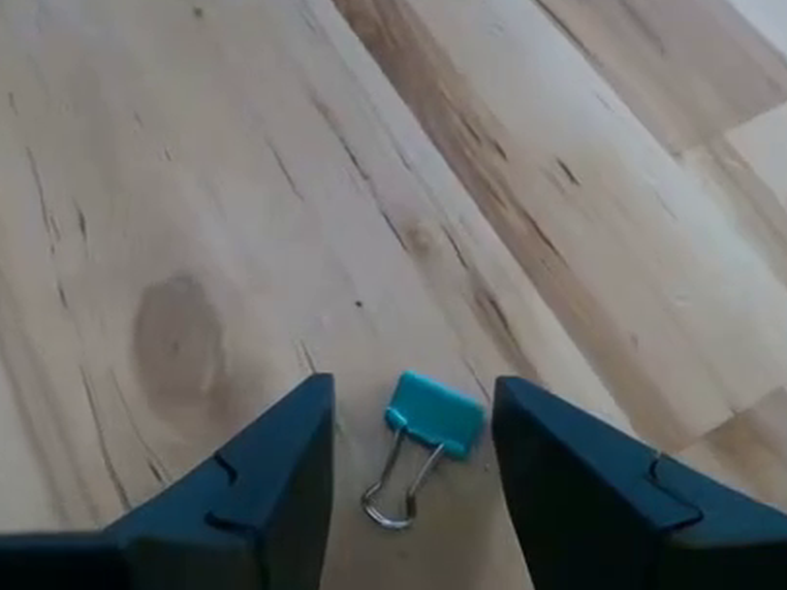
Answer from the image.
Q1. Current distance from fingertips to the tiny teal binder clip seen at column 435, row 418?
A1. 0.4 centimeters

